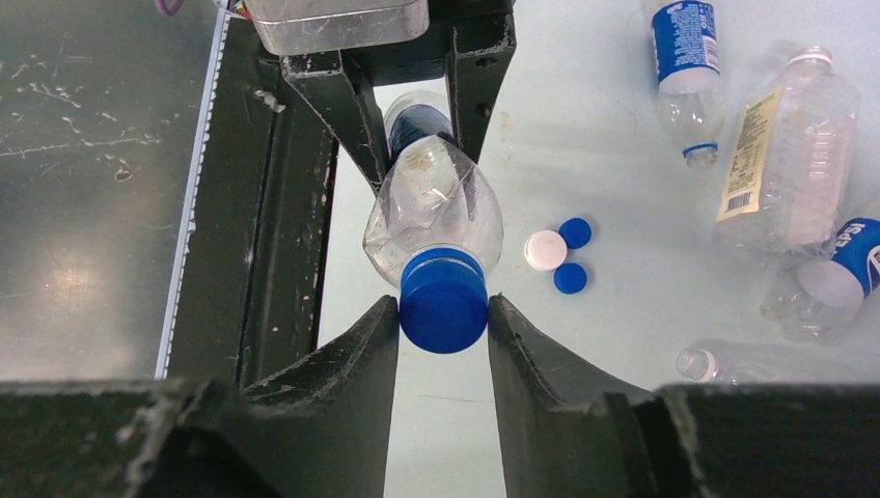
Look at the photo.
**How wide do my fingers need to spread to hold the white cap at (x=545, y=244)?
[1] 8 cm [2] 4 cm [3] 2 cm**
2

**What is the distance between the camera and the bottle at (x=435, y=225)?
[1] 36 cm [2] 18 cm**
2

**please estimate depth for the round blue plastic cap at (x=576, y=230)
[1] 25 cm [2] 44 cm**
2

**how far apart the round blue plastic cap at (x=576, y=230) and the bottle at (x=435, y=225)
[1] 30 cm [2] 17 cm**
1

